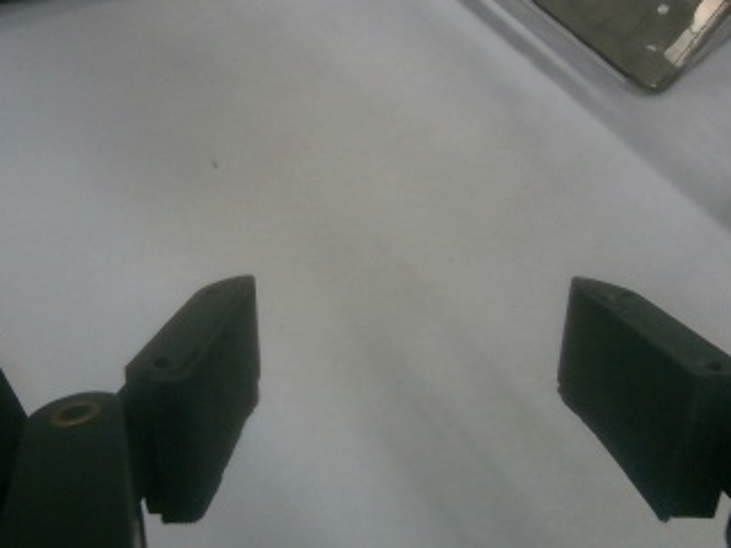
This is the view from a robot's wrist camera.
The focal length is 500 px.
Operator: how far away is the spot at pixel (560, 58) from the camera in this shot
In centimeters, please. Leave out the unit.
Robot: 21.7
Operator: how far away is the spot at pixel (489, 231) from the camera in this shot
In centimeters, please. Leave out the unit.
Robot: 19.2
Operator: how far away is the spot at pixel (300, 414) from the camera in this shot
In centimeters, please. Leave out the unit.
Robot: 17.2
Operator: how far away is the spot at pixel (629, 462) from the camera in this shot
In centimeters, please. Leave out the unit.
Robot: 8.0
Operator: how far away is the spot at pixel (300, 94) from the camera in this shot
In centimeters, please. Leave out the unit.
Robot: 21.4
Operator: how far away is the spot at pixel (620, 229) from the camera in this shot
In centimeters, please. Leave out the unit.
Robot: 19.1
